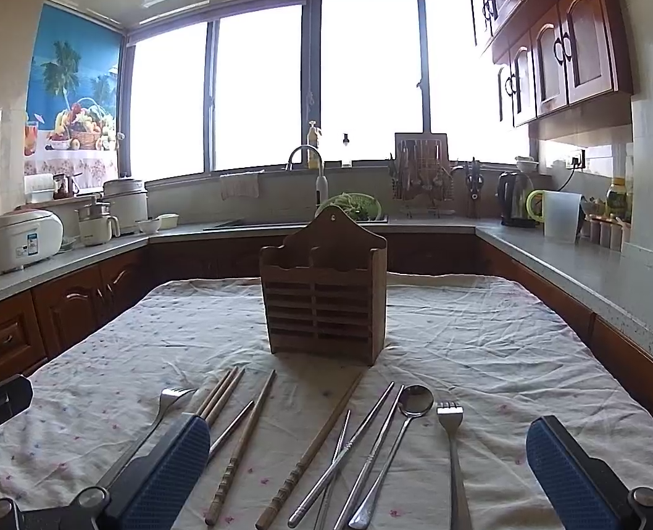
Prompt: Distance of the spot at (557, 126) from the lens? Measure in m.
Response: Roughly 1.486 meters

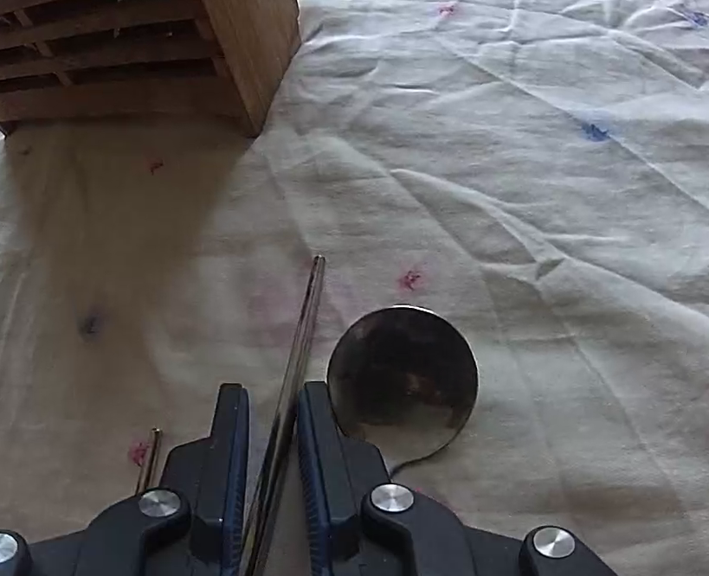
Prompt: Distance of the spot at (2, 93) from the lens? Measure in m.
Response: Roughly 0.180 meters

